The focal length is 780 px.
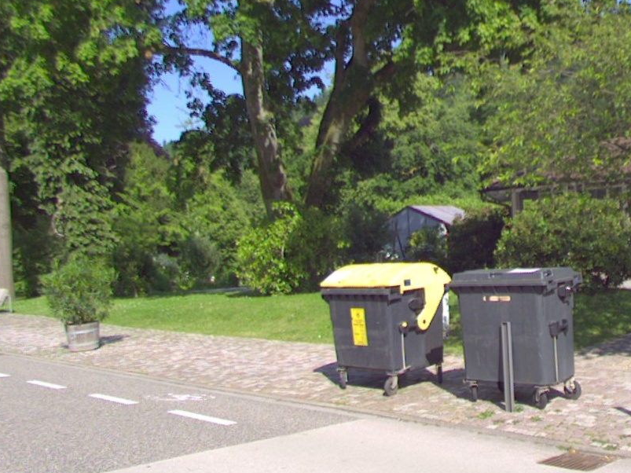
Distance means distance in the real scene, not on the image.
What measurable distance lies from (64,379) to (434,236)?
25935 millimetres

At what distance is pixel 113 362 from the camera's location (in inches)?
539

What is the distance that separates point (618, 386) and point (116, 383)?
687 centimetres

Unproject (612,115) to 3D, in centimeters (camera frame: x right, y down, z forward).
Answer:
(343, -138, 869)

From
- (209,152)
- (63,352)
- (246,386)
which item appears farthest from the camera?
(209,152)

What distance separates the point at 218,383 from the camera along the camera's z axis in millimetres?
10982

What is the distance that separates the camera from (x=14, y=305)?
1223 inches

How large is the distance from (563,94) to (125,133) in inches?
1134

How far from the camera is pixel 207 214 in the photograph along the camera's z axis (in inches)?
2170

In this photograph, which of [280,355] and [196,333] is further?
[196,333]

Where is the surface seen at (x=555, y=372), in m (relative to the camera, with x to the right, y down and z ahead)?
(2.33, 1.29, 7.31)

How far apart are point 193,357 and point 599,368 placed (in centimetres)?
712

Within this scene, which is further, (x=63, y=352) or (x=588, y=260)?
(x=63, y=352)

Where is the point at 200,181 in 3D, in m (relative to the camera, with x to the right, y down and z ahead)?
(-3.45, -1.67, 25.53)

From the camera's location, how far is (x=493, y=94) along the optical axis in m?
8.44

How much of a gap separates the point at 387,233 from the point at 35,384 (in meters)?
28.0

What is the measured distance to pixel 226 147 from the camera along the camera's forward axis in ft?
85.1

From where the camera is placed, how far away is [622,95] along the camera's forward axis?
8704 mm

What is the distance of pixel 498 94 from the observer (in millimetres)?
8455

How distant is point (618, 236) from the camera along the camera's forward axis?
1487 cm

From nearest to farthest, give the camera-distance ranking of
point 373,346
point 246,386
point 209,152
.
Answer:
point 373,346 → point 246,386 → point 209,152

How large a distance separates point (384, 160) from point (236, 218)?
127 feet

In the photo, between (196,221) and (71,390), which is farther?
(196,221)
